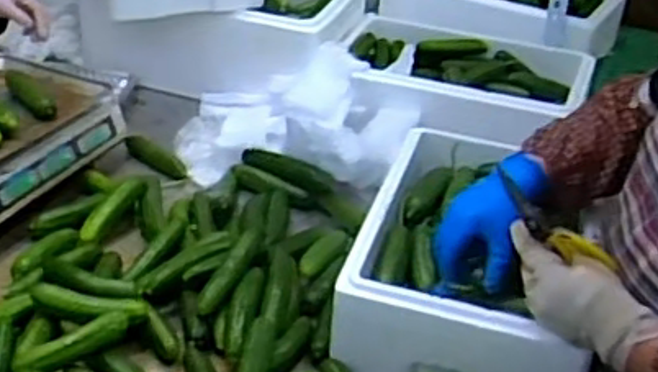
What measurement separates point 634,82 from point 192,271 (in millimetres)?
599

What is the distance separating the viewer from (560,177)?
1.12 m

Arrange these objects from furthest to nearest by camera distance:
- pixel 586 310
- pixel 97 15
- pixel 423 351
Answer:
1. pixel 97 15
2. pixel 423 351
3. pixel 586 310

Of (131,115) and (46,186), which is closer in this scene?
(46,186)

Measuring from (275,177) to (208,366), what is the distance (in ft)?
1.47

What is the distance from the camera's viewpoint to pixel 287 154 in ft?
4.74

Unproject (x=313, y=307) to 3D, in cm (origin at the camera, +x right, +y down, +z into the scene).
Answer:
(-2.0, 15.5, 117.6)

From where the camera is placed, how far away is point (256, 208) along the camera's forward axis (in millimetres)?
1295

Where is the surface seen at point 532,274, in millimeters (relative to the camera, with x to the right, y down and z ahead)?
(207, 90, 946)

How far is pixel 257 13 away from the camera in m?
1.60

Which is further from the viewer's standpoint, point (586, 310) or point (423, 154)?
point (423, 154)

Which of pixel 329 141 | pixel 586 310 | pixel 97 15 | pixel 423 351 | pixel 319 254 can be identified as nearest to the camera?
pixel 586 310

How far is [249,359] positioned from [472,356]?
24.1 cm

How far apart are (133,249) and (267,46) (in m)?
0.50

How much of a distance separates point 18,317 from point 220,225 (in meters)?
0.32

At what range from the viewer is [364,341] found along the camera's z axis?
3.406 ft

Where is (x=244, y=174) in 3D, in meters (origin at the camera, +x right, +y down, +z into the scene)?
(-0.132, -0.018, 1.426)

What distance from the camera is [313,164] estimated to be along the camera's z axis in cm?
140.3

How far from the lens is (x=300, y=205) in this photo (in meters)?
1.41

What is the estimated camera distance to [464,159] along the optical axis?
1349 millimetres

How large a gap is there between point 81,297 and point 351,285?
32.3 centimetres

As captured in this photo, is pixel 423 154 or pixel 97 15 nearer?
pixel 423 154

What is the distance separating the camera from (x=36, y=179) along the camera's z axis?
1.28 metres
